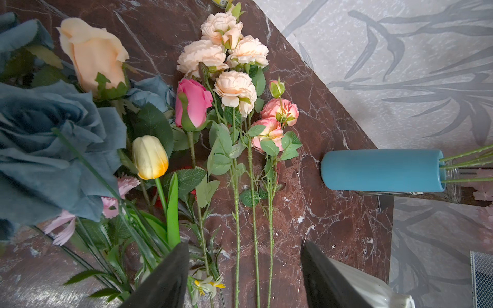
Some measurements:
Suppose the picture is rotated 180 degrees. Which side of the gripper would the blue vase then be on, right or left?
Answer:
left
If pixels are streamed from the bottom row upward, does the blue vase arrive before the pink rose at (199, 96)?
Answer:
yes
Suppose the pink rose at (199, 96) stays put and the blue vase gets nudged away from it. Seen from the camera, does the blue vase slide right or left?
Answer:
right
